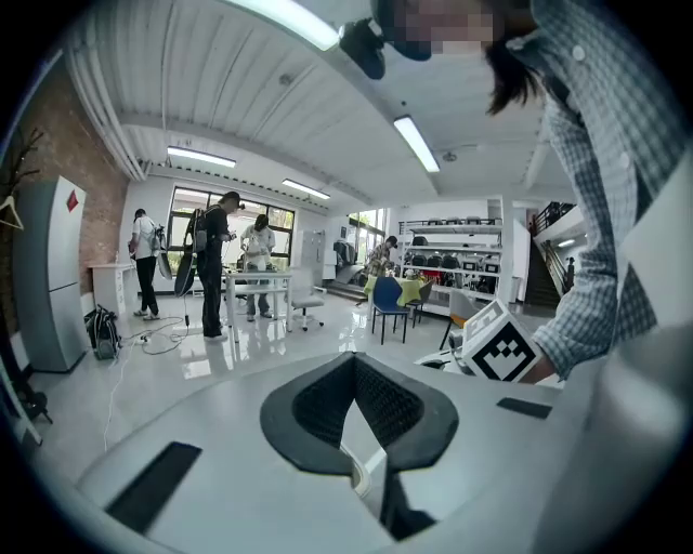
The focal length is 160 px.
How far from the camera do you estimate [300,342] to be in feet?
5.938

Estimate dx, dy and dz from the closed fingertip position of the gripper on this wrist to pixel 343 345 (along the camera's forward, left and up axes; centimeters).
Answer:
(172.5, 7.5, -76.7)

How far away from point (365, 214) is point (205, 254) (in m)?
4.633

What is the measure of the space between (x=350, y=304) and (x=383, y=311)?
1.845 meters

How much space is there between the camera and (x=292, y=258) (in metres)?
4.862

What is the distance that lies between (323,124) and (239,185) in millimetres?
2872

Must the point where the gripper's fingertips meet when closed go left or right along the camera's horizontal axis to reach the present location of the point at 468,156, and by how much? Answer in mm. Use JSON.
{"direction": "right", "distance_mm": 1884}

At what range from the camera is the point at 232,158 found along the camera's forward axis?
2396mm

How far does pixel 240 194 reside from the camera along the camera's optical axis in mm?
3572

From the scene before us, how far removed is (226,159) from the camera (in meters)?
1.921

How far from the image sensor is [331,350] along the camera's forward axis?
1718 millimetres

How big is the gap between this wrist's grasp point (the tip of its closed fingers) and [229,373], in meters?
1.579

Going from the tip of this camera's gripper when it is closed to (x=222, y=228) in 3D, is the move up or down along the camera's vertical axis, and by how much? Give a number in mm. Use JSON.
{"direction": "up", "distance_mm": 526}

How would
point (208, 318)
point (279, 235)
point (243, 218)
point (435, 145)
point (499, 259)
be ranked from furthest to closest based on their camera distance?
point (279, 235)
point (243, 218)
point (499, 259)
point (435, 145)
point (208, 318)

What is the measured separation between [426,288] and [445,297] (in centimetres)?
181.1

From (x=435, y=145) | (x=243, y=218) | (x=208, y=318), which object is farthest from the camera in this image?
(x=243, y=218)

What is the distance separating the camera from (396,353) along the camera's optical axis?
5.663 ft

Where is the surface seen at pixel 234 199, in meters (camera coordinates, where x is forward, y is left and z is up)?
(1.476, 1.253, 0.836)

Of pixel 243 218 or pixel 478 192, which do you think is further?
pixel 243 218

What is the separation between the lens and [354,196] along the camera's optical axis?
3818 millimetres

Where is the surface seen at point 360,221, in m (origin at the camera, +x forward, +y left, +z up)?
(5.106, -0.339, 1.768)

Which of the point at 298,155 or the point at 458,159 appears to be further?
the point at 298,155

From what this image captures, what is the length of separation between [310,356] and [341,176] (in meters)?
3.428

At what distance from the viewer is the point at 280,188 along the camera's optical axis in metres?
3.940

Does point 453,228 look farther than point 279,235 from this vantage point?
No

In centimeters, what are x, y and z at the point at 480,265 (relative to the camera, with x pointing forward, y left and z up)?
(252.1, -238.0, 19.1)

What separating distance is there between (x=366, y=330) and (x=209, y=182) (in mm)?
4637
